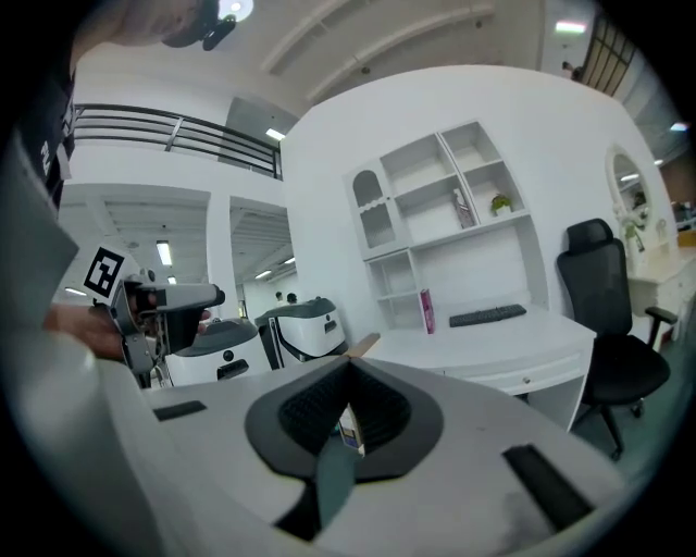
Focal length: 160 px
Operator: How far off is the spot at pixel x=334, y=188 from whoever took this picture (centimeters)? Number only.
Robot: 163.2
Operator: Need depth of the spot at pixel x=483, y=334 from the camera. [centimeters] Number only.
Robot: 63.4
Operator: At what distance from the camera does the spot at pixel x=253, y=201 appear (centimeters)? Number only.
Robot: 185.0
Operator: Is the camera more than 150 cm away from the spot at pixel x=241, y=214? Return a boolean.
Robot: True
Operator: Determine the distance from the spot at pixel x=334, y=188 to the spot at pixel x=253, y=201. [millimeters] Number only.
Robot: 1094
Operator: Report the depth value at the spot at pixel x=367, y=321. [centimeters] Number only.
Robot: 148.5
